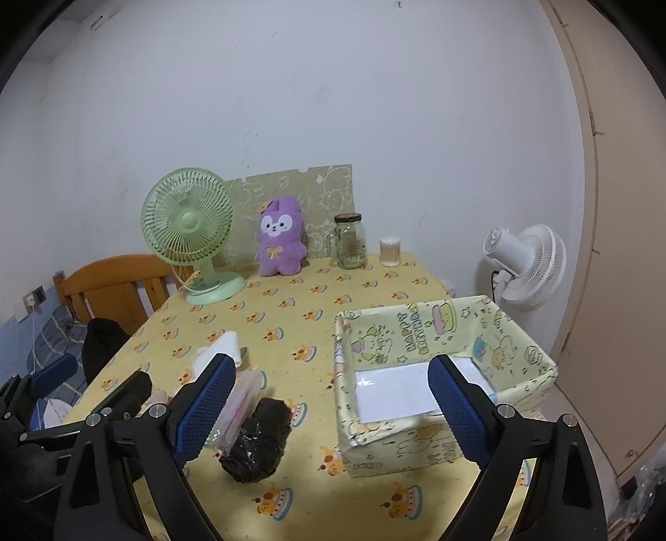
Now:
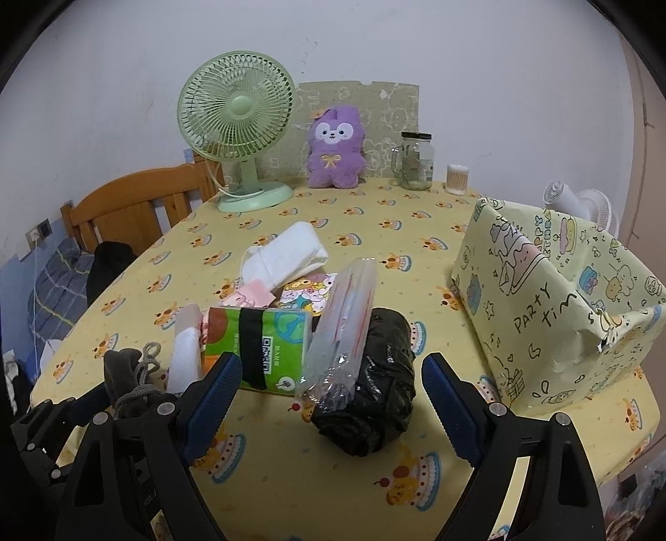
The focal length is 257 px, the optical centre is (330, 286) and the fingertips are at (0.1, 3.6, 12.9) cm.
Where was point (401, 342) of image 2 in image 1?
[270, 421]
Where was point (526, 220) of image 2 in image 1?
[387, 320]
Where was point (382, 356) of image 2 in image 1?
[252, 429]
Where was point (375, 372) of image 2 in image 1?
[247, 438]
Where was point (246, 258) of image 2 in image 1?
[196, 357]
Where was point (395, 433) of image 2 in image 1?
[262, 473]
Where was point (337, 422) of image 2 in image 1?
[227, 463]
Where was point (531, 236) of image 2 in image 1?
[396, 331]
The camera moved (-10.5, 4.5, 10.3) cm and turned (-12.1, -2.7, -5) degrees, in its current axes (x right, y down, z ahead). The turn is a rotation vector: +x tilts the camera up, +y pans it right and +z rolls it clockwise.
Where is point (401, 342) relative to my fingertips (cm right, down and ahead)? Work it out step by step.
In image 1: (270, 421)
Lens distortion: too large to triangulate
Depth by eye ≈ 15.7 cm
Right of the camera ≈ 4.5 cm
Down from the camera ≈ 3.5 cm
Offset = (right, down, depth) - fingertips = (4.5, 3.5, 15.7) - (0.1, 3.6, 12.9) = (4.4, -0.1, 2.8) cm
Is that point where the fingertips would close? no
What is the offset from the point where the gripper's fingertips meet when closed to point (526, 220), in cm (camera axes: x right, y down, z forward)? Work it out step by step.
In image 1: (387, 320)
Lens distortion: too large to triangulate
Depth by eye ≈ 18.2 cm
Right of the camera ≈ 18.2 cm
Down from the camera ≈ -6.2 cm
Offset = (right, down, depth) - fingertips = (18.2, -6.2, 18.2) - (0.1, 3.6, 12.9) = (18.1, -9.8, 5.3) cm
Is that point where the fingertips would close? no
